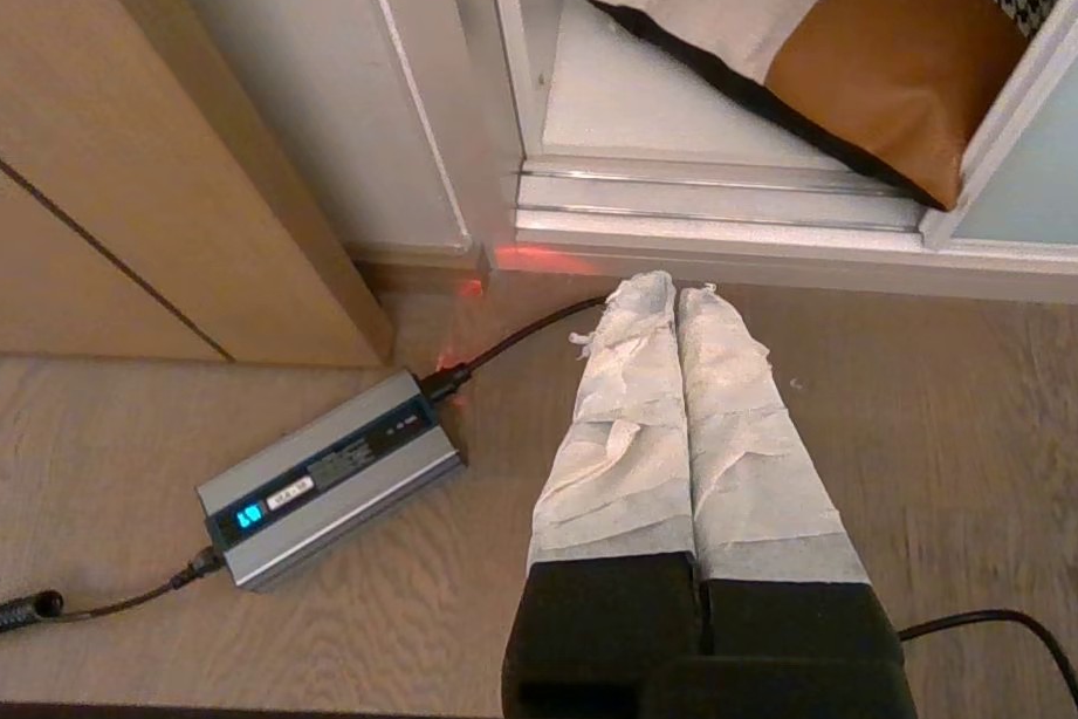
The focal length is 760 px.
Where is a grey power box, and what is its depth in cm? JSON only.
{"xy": [372, 451], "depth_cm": 67.3}
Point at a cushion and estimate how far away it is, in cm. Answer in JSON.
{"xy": [851, 12], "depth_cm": 67.2}
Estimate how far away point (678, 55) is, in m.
0.779
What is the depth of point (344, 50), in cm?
51.8
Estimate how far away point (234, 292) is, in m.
0.608
